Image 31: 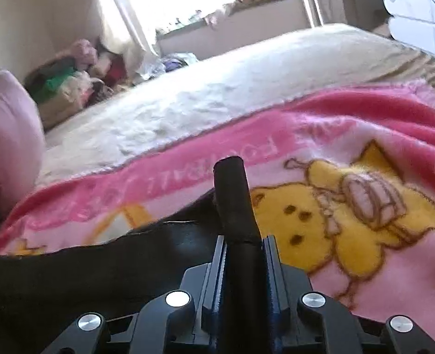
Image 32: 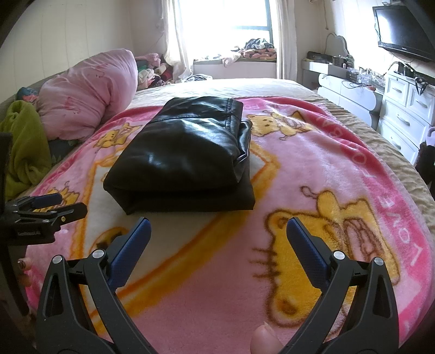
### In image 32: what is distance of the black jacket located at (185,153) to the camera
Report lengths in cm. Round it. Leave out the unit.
20

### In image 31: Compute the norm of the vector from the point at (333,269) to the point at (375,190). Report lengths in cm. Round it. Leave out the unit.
11

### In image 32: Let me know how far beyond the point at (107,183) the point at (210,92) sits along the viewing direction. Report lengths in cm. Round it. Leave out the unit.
76

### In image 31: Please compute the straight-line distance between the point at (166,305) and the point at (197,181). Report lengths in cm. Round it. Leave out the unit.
36

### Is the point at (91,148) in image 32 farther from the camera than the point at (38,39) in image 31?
no

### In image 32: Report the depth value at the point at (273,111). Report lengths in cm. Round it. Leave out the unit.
54

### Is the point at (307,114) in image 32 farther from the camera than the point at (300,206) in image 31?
yes

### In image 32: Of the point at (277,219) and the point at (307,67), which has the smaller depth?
point at (277,219)

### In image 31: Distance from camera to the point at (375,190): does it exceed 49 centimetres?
no

